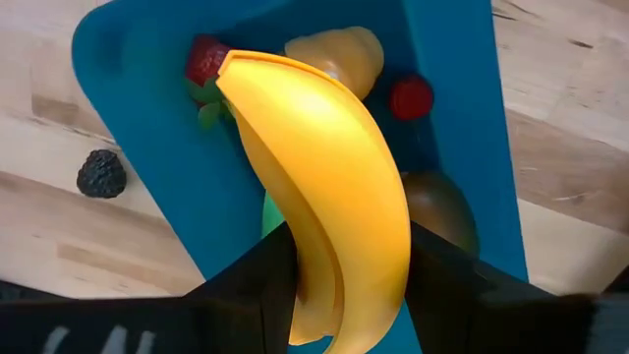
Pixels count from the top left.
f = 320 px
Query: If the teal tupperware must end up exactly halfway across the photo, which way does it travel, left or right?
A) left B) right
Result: B
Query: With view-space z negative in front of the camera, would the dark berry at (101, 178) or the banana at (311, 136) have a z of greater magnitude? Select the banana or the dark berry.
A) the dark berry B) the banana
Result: A
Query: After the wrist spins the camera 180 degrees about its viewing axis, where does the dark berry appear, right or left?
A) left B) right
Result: B
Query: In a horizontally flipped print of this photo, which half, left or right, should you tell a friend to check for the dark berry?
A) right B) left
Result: A
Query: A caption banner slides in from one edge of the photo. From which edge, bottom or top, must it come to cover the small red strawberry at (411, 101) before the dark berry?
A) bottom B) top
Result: B
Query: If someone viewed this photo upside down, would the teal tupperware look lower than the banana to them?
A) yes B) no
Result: A
